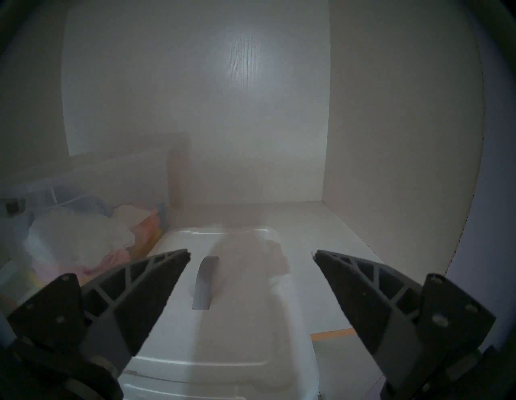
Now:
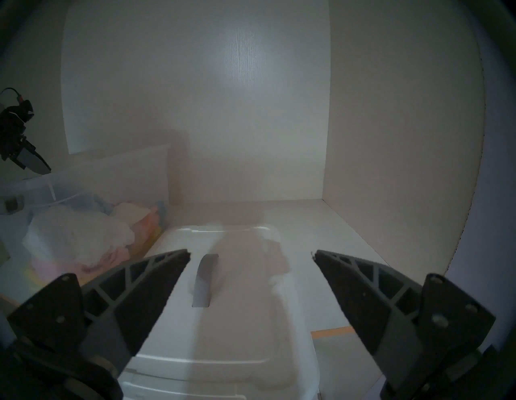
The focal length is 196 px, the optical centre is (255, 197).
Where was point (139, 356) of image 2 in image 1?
[139, 357]
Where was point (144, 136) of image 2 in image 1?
[144, 139]
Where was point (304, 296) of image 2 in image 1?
[304, 298]
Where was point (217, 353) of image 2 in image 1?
[217, 355]
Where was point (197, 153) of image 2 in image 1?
[197, 155]
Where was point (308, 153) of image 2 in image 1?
[308, 154]
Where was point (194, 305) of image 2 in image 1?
[194, 307]
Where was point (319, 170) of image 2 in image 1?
[319, 172]
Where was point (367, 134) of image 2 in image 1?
[367, 135]
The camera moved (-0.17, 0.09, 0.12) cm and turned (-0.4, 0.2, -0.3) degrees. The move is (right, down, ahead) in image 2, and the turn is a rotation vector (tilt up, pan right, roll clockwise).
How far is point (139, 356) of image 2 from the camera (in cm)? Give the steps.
In image 1: (139, 357)
Lens distortion: too large to triangulate
Estimated depth ≈ 19.9 cm
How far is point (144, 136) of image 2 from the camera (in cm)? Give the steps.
In image 1: (144, 139)
Lens distortion: too large to triangulate
Estimated depth ≈ 63.9 cm
